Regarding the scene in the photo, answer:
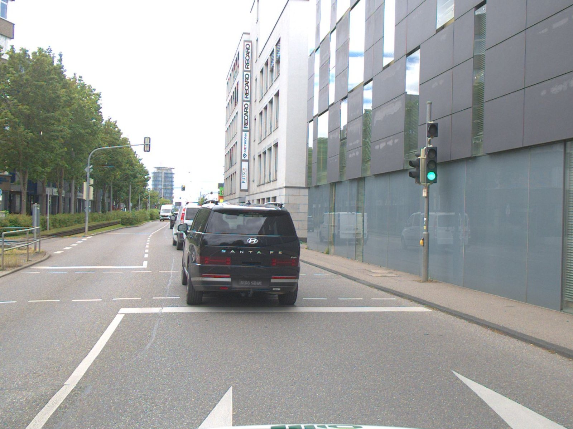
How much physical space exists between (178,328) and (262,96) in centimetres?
4273

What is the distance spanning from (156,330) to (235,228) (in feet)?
6.26

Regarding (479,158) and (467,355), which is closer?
(467,355)

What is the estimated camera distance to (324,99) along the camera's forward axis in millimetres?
26717

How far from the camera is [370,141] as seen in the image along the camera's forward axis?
20.4 metres

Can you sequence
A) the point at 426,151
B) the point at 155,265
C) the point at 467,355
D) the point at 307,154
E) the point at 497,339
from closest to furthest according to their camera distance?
the point at 467,355 → the point at 497,339 → the point at 426,151 → the point at 155,265 → the point at 307,154

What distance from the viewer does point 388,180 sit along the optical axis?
60.9 feet

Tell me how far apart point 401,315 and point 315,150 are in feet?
63.4

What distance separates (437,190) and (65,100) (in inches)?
1359

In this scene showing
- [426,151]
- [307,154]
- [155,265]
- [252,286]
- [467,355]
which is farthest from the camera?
[307,154]

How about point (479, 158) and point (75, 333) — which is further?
point (479, 158)

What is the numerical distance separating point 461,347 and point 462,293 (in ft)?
18.0

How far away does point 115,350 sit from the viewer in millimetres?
6720

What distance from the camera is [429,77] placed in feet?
50.3

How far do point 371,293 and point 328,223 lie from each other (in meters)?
13.8

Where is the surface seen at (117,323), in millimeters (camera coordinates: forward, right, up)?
(8246, -2412, -1482)

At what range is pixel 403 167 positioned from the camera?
16915mm

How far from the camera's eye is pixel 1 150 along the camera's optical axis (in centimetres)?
4282

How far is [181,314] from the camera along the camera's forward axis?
9.03 m

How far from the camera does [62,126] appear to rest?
4836 cm

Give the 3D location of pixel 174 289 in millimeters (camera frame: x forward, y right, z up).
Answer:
(12052, -2320, -1490)

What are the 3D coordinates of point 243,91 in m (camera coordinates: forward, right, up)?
(54.59, -4.05, 11.12)

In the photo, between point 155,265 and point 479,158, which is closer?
point 479,158
